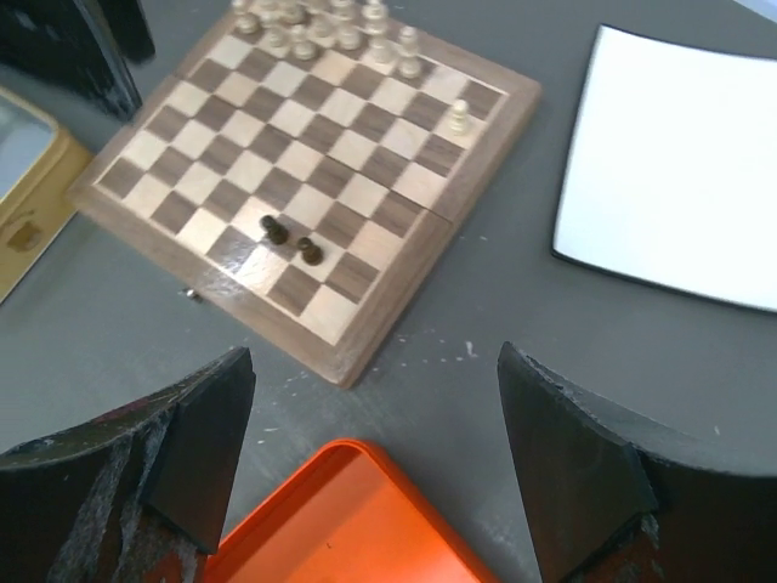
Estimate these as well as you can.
In image terms, to be aligned with the gripper, the dark brown pawn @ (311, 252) must travel to the right.
The vertical direction in the picture that takes the board @ (335, 146) to the dark brown pawn is down.
The sideways direction that takes the gripper away from the orange tray @ (346, 521) is right.
